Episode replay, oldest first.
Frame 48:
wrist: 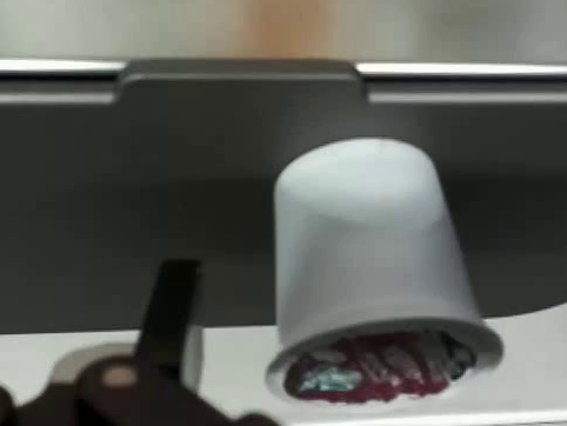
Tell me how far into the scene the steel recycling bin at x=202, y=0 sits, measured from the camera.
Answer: approx. 17.7 cm
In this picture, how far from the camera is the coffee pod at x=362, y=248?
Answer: approx. 16.9 cm
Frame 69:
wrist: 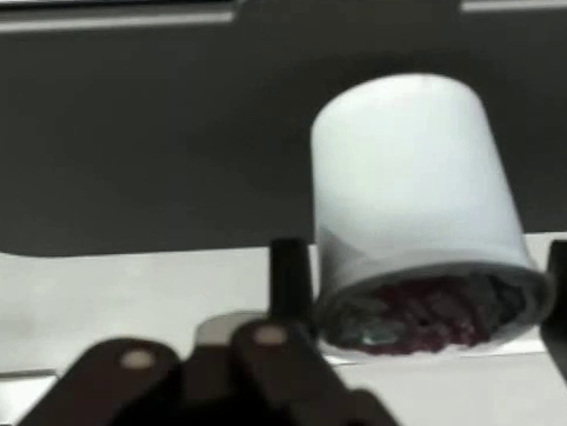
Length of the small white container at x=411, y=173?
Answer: approx. 5.6 cm
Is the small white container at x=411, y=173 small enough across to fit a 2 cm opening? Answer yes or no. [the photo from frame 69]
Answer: no
